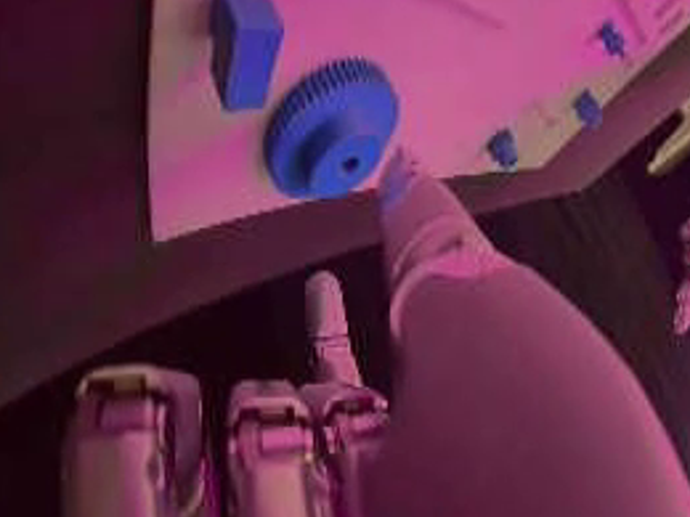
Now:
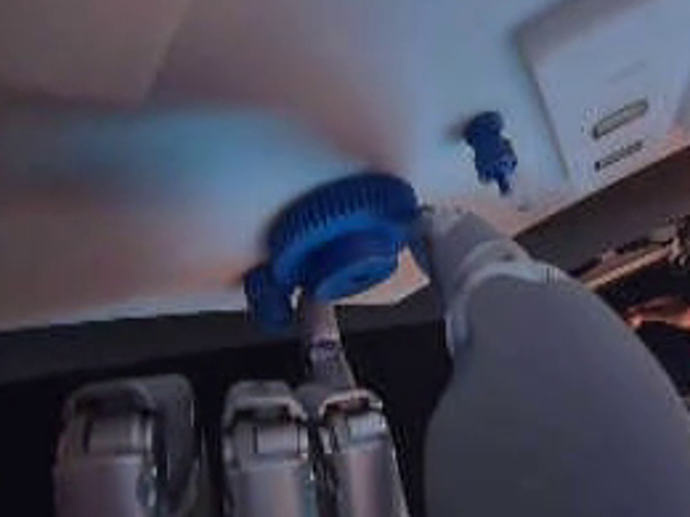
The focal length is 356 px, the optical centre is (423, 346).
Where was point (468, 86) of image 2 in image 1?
[601, 14]
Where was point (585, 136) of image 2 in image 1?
[652, 19]
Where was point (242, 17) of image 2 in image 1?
[547, 9]
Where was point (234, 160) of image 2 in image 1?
[520, 64]
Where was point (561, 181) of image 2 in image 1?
[643, 47]
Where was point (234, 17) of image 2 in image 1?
[546, 9]
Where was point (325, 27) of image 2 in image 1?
[565, 8]
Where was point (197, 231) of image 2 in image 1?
[488, 106]
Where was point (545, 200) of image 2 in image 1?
[635, 61]
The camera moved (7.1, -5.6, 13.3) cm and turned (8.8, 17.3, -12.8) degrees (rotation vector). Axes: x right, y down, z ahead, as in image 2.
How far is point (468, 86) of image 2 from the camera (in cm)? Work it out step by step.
In image 1: (601, 14)
Lens distortion: too large to triangulate
Depth ≈ 8.9 cm
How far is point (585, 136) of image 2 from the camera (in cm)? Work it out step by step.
In image 1: (652, 19)
Lens distortion: too large to triangulate
Depth ≈ 12.2 cm
